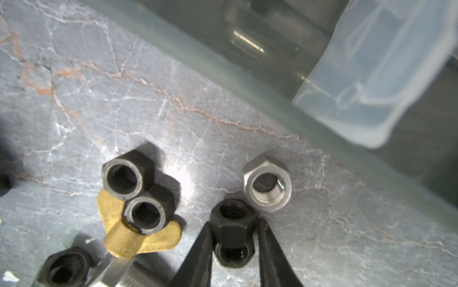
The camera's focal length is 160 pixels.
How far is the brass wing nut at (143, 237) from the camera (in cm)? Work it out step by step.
Real size ≈ 3.9 cm
Edges: (101, 219), (169, 249)
Apparent size = sqrt((169 - 101)^2 + (249 - 219)^2) = 74 px
Distance = focal length * real size / apparent size = 160 * 3.9 / 74 = 8.4 cm
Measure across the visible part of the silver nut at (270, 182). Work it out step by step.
Real size ≈ 2.3 cm
Edges: (244, 184), (291, 181)
Apparent size = sqrt((291 - 244)^2 + (184 - 181)^2) = 47 px
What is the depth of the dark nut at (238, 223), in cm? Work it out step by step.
Real size ≈ 2.4 cm
Edges: (210, 222), (255, 225)
Apparent size = sqrt((255 - 210)^2 + (225 - 222)^2) = 45 px
Distance = focal length * real size / apparent size = 160 * 2.4 / 45 = 8.5 cm
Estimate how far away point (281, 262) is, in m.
0.065
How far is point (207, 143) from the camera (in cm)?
8.7
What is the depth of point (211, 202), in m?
0.094
